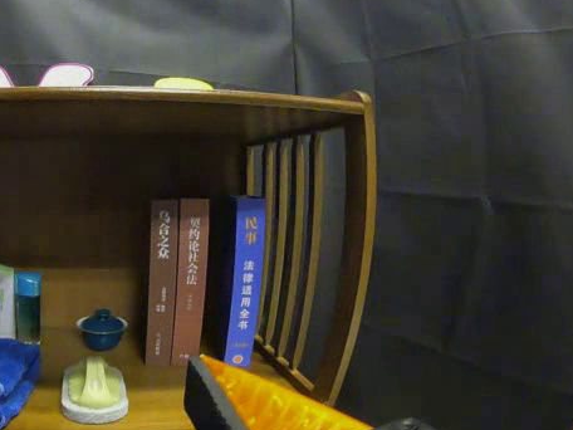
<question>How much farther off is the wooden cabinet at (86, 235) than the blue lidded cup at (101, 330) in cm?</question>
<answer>About 8.9 cm</answer>
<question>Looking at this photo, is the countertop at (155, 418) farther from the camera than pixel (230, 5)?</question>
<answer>No</answer>
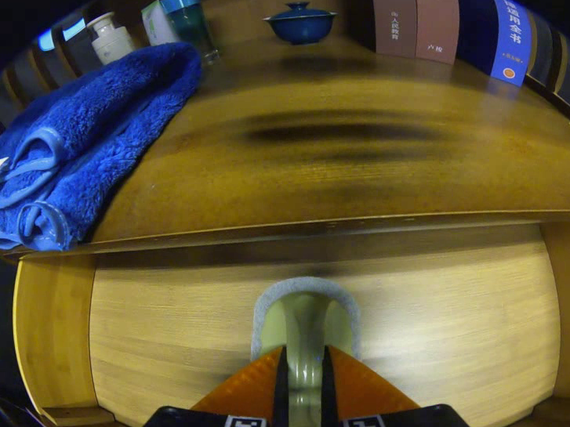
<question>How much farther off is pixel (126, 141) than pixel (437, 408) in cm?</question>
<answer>About 6.1 cm</answer>
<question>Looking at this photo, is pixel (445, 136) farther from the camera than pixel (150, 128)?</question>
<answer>No</answer>
